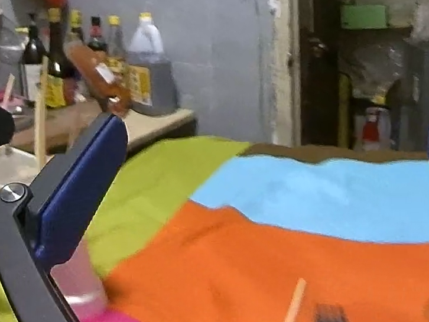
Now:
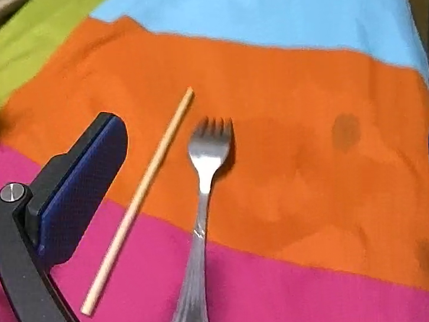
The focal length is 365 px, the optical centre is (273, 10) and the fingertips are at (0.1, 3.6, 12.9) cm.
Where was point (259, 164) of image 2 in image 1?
out of view
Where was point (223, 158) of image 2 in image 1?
out of view
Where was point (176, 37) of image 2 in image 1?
[280, 230]
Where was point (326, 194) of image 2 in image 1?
out of view
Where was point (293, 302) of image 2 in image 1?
out of view
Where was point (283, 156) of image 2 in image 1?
out of view
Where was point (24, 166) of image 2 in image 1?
out of view
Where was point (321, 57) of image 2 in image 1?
[410, 250]
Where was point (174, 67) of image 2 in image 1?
[282, 258]
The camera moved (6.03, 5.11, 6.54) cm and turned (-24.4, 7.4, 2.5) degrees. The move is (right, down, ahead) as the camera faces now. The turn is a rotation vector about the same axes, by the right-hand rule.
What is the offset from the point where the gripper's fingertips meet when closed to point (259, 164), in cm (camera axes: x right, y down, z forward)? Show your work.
In image 1: out of view, so can't triangulate
Depth by eye ≈ 21.3 cm
Right of the camera ≈ -0.9 cm
Down from the camera ≈ 9.6 cm
Offset = (right, down, depth) - fingertips = (-0.9, 9.6, 21.3) - (0.1, 3.6, 12.9) = (-1.0, 6.0, 8.4) cm
If I closed now, would that point be between the fingertips? no
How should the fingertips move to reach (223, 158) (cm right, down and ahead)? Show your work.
In image 1: out of view, so can't triangulate
Depth by eye ≈ 20.3 cm
Right of the camera ≈ -3.0 cm
Down from the camera ≈ 8.8 cm
Offset = (right, down, depth) - fingertips = (-3.0, 8.8, 20.3) - (0.1, 3.6, 12.9) = (-3.1, 5.2, 7.4) cm
If I closed now, would that point be between the fingertips? no
